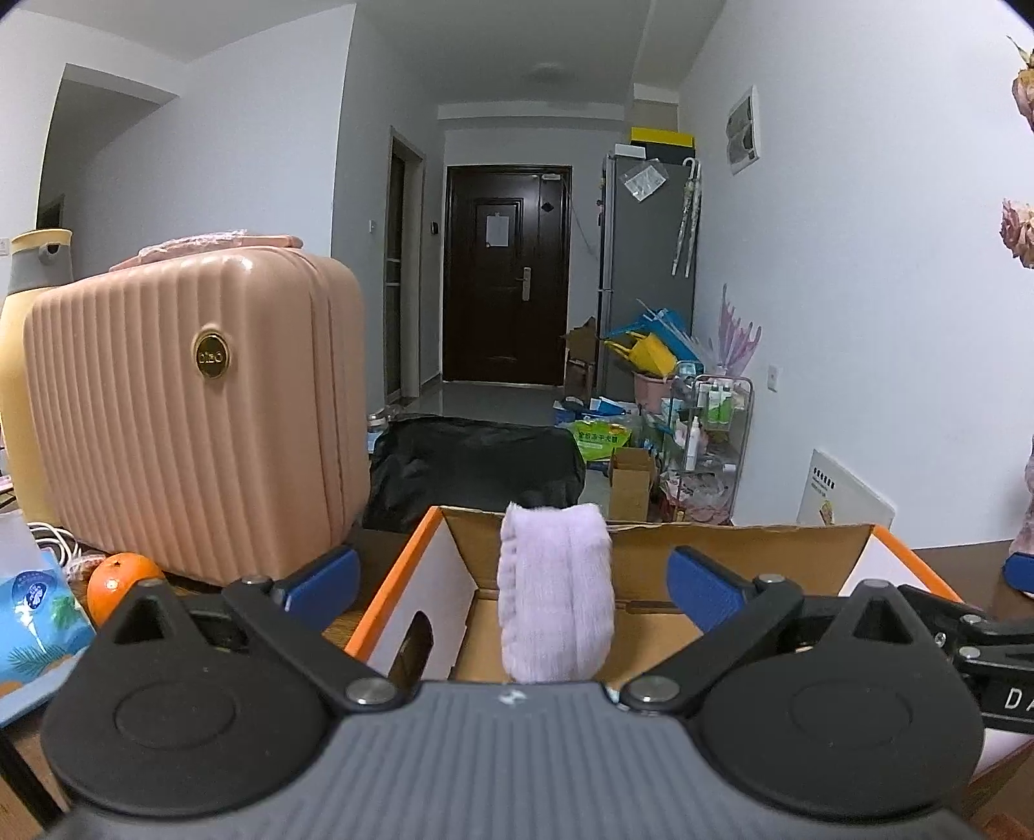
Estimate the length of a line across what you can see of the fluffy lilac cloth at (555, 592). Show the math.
Real size ≈ 6.3 cm
Edge pixels: (499, 594), (613, 591)
Size in pixels = √((613 - 499)² + (594 - 591)²) = 114 px
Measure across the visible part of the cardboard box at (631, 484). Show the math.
Real size ≈ 16.9 cm
Edge pixels: (610, 483), (651, 485)
Size in pixels = √((651 - 610)² + (485 - 483)²) = 41 px
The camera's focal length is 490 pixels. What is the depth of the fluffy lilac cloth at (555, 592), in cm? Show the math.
Depth = focal length × real size / size in pixels = 490 × 6.3 / 114 = 27.1 cm
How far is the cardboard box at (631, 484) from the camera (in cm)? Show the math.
Depth = focal length × real size / size in pixels = 490 × 16.9 / 41 = 202.0 cm
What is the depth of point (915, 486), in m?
0.73
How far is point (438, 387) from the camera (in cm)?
452.1
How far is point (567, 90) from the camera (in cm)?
331.9
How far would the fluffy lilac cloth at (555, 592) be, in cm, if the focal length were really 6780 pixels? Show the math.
Depth = focal length × real size / size in pixels = 6780 × 6.3 / 114 = 374.7 cm
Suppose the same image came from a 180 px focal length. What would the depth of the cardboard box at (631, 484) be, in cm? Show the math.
Depth = focal length × real size / size in pixels = 180 × 16.9 / 41 = 74.2 cm
